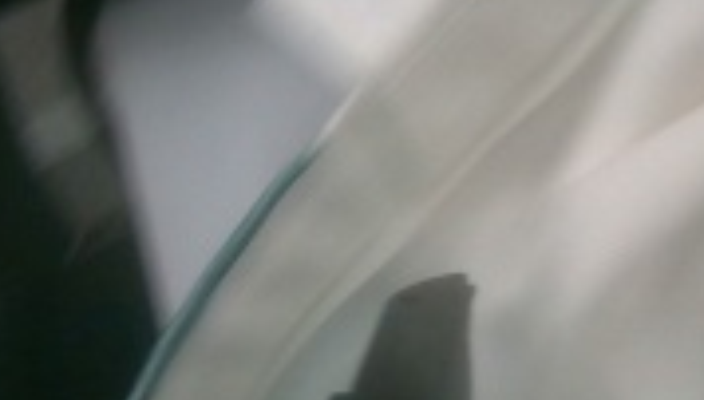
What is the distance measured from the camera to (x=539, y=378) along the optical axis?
180 mm

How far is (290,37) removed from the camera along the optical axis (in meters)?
0.276

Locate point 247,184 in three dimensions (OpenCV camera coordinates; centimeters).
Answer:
(-2.7, -0.4, 24.8)

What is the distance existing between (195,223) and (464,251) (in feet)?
0.267

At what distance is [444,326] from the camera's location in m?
0.092

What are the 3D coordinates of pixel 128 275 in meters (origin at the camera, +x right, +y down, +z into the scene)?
(-0.084, 0.030, 0.354)

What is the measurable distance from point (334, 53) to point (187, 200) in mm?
60

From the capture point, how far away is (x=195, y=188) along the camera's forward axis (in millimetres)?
254

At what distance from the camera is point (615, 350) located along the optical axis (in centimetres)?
17.7

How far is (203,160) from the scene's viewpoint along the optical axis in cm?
25.9

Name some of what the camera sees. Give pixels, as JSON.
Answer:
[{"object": "strap", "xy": [476, 100]}]

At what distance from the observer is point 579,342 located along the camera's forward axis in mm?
181

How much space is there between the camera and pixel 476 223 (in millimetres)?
204
